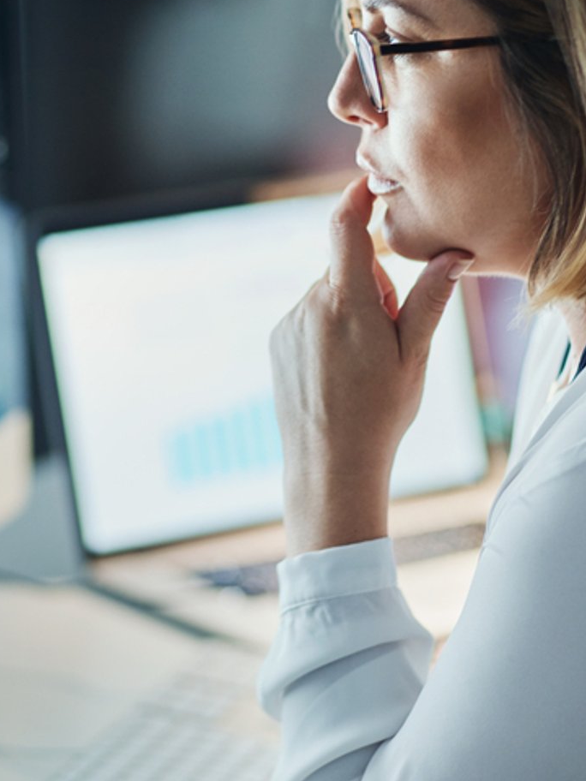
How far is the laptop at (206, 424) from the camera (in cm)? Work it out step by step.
Edges: (264, 181), (264, 643)
Actual size ≈ 25.6 cm
Size in pixels = 643 - 181 = 462 px
Focal length ≈ 3440 px
Depth = focal length × actual size / size in pixels = 3440 × 25.6 / 462 = 190.6 cm
